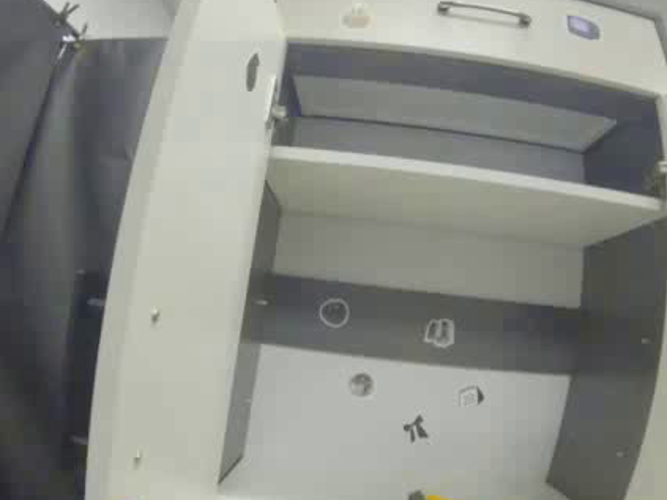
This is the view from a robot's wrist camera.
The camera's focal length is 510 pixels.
1. What is the depth value of the handle at (481, 13)? Answer in a sentence.
It's roughly 59.9 cm from the lens.
2. Measure how far point (259, 440) and the handle at (481, 13) are from each other. Tell me briefly.
Roughly 76.9 cm in a straight line.
3. how far away is the white shoe cabinet at (426, 193) from point (174, 218)
Tell me briefly.
About 38.8 cm.
4. Farther one, the white shoe cabinet at (426, 193) or point (51, 207)? Tell me briefly.
Probably point (51, 207).
5. How far is it from point (167, 361) over to point (366, 73)? Answer in a sentence.
I'd say 52.0 cm.
6. What's the spatial distance between point (51, 207) and point (44, 82)? Tell me briefly.
Roughly 44.7 cm in a straight line.
